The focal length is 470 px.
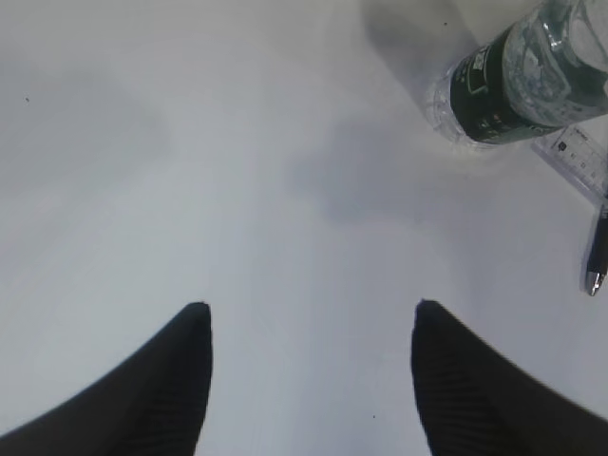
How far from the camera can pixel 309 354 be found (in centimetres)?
29.2

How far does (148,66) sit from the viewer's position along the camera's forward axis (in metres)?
0.280

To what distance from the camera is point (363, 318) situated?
11.76 inches

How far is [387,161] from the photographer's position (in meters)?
0.304

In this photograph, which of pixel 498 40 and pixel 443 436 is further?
pixel 498 40

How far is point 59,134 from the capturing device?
0.886 feet

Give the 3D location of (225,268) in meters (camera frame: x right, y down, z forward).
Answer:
(-0.048, 0.034, 0.284)

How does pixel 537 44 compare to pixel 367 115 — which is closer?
pixel 537 44

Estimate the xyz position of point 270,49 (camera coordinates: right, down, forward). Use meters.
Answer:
(-0.021, -0.102, 0.292)

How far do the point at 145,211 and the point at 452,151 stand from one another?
0.654 ft

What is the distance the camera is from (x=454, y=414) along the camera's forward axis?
0.093 metres

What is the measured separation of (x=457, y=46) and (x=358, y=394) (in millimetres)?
237

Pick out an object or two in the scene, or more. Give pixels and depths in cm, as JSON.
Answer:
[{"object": "bottle", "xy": [519, 86], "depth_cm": 22.3}]

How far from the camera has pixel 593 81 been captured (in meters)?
0.193

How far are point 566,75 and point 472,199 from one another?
12.5 cm

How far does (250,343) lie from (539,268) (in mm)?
200

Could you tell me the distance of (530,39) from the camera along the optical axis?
208 millimetres

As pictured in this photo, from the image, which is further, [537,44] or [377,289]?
[377,289]
